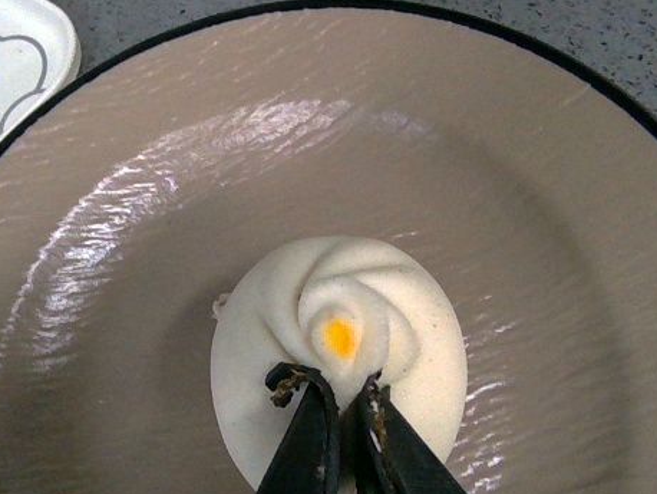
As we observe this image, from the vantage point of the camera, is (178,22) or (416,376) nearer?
(416,376)

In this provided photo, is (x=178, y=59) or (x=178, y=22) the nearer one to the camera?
(x=178, y=59)

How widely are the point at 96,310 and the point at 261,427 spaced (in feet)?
0.309

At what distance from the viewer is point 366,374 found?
0.311 feet

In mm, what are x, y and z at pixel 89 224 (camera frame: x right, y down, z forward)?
(-75, -7, 174)

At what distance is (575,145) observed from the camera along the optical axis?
15.2 cm

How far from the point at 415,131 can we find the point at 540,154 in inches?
1.40

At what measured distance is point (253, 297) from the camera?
0.112 m

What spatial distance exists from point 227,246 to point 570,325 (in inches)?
3.92

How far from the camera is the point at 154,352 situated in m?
0.169

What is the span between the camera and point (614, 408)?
133mm

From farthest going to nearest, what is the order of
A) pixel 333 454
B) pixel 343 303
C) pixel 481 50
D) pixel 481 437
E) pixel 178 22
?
pixel 178 22, pixel 481 50, pixel 481 437, pixel 343 303, pixel 333 454

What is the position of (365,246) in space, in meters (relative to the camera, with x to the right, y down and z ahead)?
(0.007, 0.000, 0.115)

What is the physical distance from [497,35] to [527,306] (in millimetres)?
74

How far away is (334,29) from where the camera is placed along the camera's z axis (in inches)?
6.87

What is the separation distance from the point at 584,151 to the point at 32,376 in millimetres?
163

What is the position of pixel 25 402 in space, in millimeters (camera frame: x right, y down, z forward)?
(-87, 44, 155)

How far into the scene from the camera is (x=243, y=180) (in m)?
0.183

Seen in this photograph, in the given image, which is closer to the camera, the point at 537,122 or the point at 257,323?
the point at 257,323

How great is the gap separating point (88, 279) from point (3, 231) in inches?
1.11

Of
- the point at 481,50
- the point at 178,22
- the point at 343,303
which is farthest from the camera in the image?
the point at 178,22

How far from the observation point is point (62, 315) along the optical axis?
167mm

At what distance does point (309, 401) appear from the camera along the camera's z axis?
0.279 feet
